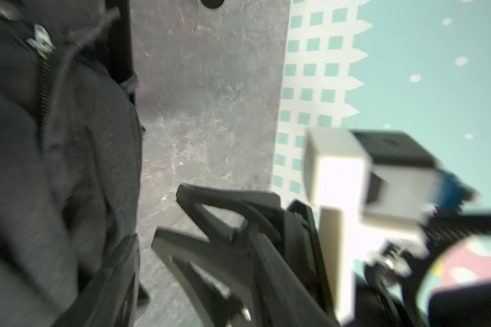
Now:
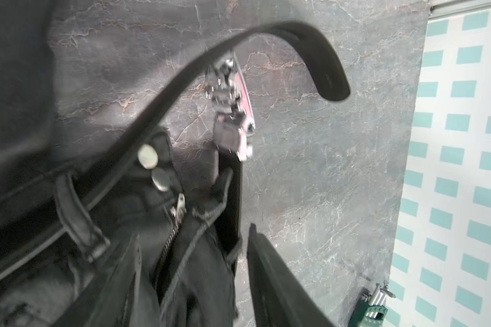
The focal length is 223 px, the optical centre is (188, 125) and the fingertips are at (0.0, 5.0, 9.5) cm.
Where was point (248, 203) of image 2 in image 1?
[152, 122]
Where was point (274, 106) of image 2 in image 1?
[172, 32]
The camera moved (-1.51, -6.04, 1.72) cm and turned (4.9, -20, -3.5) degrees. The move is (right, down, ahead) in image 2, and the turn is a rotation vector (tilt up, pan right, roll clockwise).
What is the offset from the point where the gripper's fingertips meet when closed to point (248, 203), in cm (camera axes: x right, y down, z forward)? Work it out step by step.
Match in image 1: (152, 122)
Lens distortion: small, but non-square pixels can throw off triangulation
Estimated depth ~ 24.6 cm
Right of the camera ~ 6.6 cm
Down from the camera ~ 8.0 cm
Offset = (right, down, depth) - fingertips = (6.6, 8.0, 24.6) - (0.0, 5.0, 9.5) = (6.6, 3.0, 15.1) cm
Between the fingers? no
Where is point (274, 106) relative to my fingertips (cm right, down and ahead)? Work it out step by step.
Match in image 1: (172, 32)
Lens distortion: small, but non-square pixels can throw off triangulation
Estimated depth ~ 24.8 cm
Right of the camera = (x - centre x) * depth / focal length = (274 - 188) * 24.8 / 223 = 9.6 cm
Down from the camera = (y - centre y) * depth / focal length = (106 - 125) * 24.8 / 223 = -2.1 cm
Offset = (right, down, depth) - fingertips = (9.6, -2.1, 24.8) - (0.0, 5.0, 9.5) = (9.6, -7.1, 15.3) cm
Between the fingers? no
